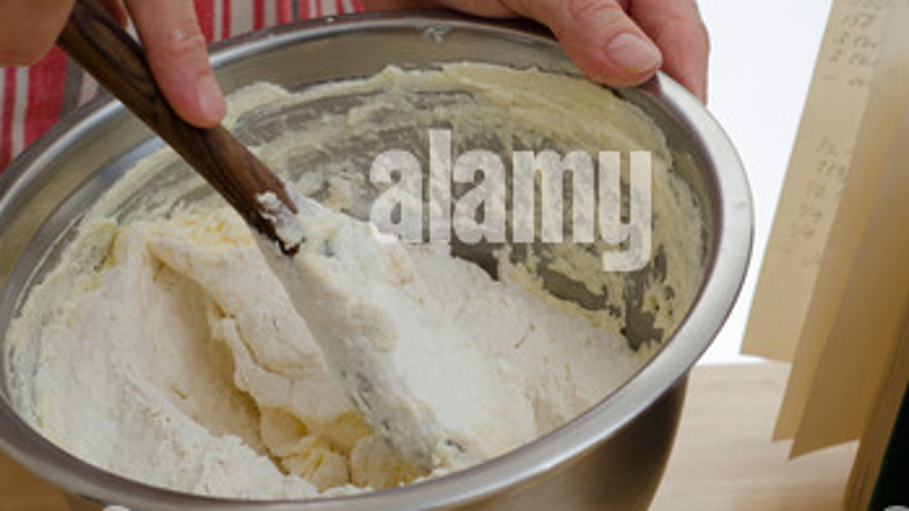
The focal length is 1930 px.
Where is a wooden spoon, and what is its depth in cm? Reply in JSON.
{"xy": [167, 123], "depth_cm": 65.4}
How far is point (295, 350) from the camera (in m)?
0.745
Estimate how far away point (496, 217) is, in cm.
78.8
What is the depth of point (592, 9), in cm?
70.4
